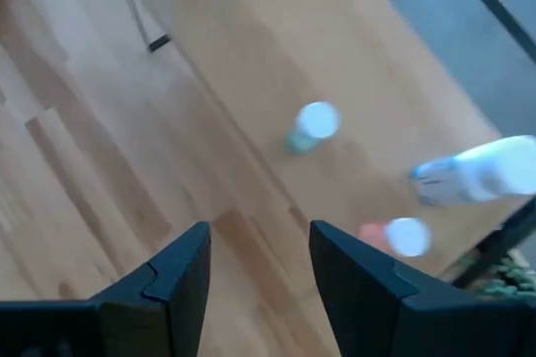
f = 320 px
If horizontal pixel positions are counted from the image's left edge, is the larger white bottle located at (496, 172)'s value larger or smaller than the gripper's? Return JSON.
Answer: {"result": "larger"}
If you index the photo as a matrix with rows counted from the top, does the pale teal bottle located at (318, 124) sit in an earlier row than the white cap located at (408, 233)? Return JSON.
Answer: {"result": "yes"}
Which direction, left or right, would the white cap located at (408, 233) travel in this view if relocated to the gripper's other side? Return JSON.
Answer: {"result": "left"}
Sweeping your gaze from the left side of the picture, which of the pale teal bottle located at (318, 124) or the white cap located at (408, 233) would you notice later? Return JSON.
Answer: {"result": "the white cap"}
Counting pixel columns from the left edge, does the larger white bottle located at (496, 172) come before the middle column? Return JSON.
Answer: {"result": "no"}
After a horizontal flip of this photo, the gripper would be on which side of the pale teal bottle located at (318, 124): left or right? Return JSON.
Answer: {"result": "right"}
